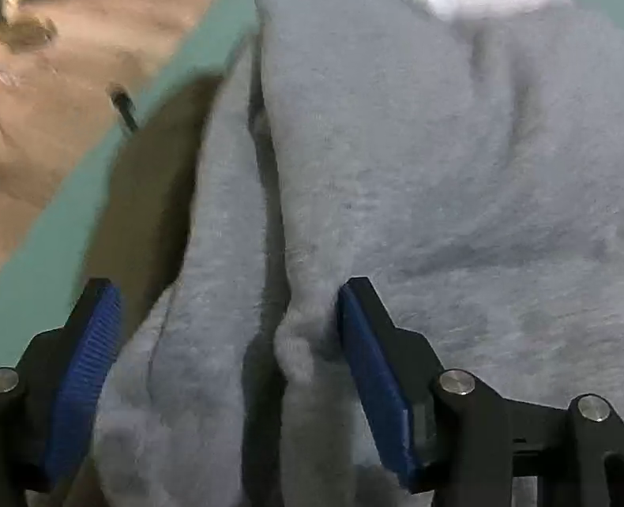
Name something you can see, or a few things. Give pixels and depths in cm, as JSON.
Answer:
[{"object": "large grey sweatshirt", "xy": [456, 181], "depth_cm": 15.7}]

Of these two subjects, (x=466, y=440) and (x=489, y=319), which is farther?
(x=489, y=319)

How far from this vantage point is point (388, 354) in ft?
0.30

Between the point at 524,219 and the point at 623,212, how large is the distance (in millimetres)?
58

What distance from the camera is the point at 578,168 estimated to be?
0.562 feet

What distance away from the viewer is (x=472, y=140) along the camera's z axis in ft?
0.54

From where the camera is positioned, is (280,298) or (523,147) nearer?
(280,298)

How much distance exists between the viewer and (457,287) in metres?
0.16

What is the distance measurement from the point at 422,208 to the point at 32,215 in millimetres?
806

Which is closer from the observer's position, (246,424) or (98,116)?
(246,424)

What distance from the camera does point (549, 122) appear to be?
17.3 cm

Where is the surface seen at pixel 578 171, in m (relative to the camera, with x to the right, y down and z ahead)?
(0.106, -0.026, 0.171)

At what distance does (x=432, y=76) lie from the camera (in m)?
0.18

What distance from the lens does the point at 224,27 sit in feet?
1.32

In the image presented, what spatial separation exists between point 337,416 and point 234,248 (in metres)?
0.06

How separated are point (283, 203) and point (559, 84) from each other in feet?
0.45

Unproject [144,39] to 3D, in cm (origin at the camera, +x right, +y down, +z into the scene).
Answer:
(-37.9, -48.9, 99.8)

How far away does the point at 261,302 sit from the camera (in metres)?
0.14
